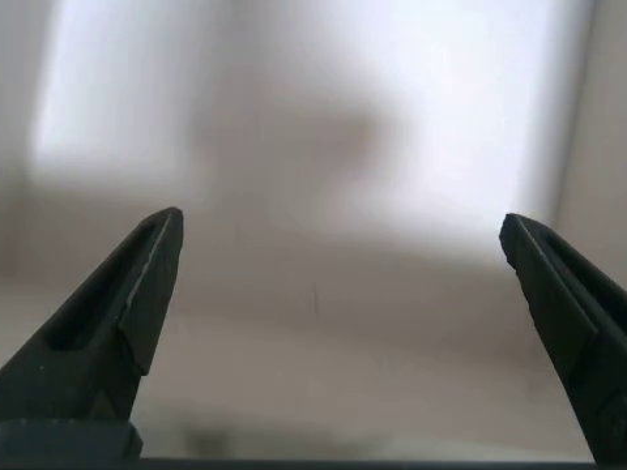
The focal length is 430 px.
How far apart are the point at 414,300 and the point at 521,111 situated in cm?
14.4

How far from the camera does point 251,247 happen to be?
26.3 cm

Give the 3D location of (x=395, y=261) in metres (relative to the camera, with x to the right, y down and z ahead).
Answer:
(0.052, 0.017, 0.271)

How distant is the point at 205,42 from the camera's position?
0.865 feet

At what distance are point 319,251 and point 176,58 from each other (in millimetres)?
150

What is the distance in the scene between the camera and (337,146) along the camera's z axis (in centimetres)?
26.8

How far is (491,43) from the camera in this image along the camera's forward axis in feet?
0.905

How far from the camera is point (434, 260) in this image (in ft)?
0.896

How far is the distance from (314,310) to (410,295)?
6.3 cm

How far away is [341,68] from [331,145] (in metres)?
0.050

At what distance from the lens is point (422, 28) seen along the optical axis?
0.899 ft

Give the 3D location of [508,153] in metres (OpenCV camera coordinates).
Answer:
(0.129, -0.054, 0.278)

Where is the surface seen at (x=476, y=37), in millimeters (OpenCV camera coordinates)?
(107, -130, 276)

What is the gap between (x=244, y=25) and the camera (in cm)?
26.3

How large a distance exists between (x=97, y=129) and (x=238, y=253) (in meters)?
0.115

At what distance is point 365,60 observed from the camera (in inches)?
10.67

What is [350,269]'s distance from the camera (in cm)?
26.8

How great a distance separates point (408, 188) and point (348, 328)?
0.319 ft
